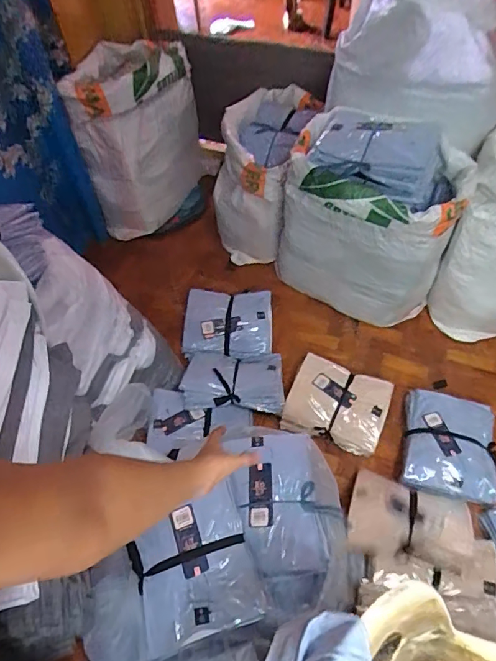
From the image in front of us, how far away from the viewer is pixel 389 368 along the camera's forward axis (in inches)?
53.35

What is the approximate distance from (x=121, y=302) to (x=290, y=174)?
0.55 metres

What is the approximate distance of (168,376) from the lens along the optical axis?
4.273ft

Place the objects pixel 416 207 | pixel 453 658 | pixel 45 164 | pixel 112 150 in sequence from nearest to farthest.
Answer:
1. pixel 453 658
2. pixel 416 207
3. pixel 45 164
4. pixel 112 150

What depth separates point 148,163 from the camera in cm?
162.5

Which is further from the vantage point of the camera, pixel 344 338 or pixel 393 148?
pixel 344 338

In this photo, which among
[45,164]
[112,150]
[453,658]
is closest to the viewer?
[453,658]

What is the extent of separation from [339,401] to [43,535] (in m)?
1.01

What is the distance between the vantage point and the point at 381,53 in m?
1.03

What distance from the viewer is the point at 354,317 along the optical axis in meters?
1.44

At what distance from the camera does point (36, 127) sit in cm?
137.6

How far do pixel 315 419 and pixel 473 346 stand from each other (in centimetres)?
56.4

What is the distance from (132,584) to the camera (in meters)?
0.84

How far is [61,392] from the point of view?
729mm

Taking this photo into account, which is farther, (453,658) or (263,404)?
(263,404)

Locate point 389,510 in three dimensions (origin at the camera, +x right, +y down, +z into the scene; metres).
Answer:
(0.311, 0.396, 1.004)

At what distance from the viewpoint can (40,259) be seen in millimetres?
988

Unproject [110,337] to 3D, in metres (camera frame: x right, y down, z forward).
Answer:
(-0.352, 0.018, 1.166)

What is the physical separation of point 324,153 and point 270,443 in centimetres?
67.8

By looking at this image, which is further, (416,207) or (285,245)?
(285,245)

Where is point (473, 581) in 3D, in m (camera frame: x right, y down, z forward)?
(0.471, 0.522, 0.949)

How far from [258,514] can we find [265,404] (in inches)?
13.84

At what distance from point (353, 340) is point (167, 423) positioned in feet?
2.01
